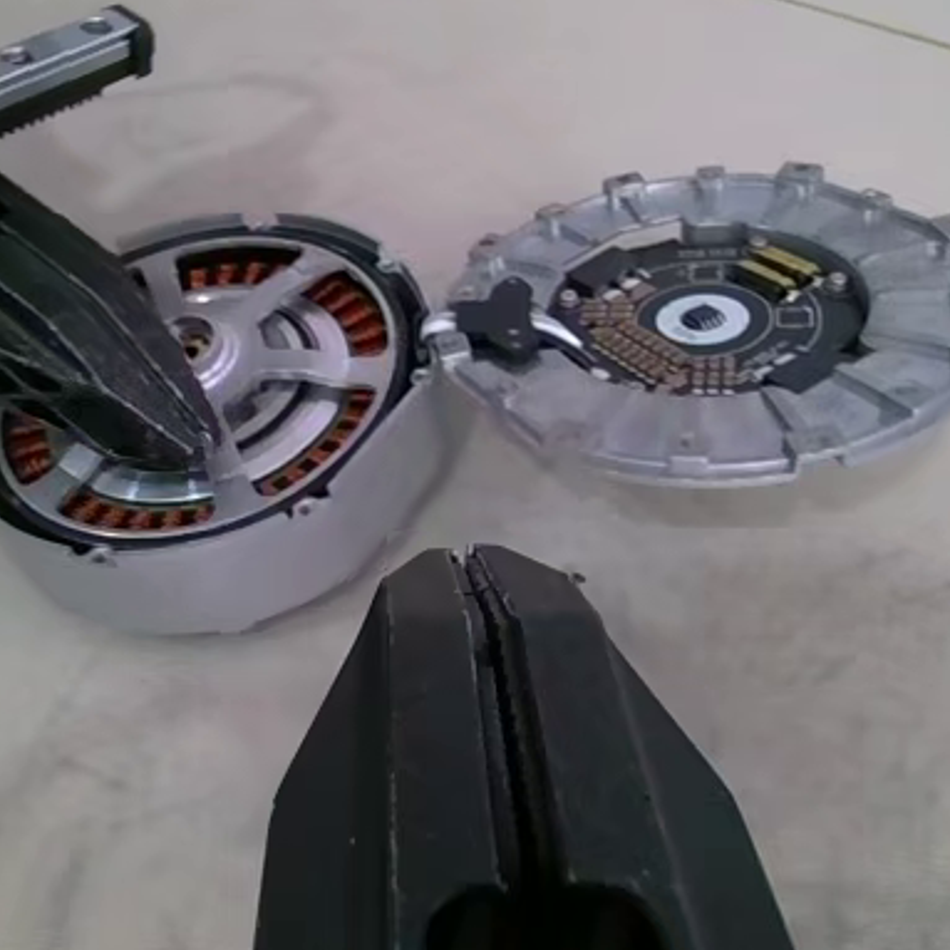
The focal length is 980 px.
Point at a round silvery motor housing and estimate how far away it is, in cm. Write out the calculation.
Location: (296, 318)
Endpoints: (42, 586), (401, 269)
Apparent size = √((401 - 42)² + (586 - 269)²) = 479 px
Real size ≈ 8.7 cm
Distance from the camera = focal length · real size / apparent size = 980 · 8.7 / 479 = 17.8 cm
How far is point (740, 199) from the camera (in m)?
0.174
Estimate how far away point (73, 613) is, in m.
0.172
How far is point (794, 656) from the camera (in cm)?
14.9
